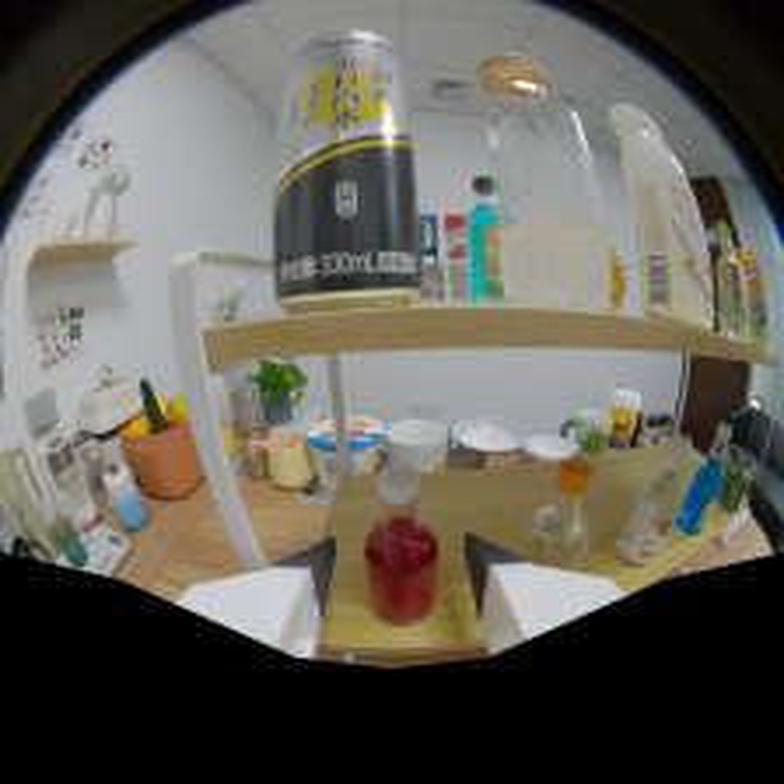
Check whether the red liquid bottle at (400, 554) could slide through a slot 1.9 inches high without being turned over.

no

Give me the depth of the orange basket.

17.8 inches

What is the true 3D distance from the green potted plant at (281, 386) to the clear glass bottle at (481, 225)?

47.4 inches

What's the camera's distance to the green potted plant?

49.5 inches

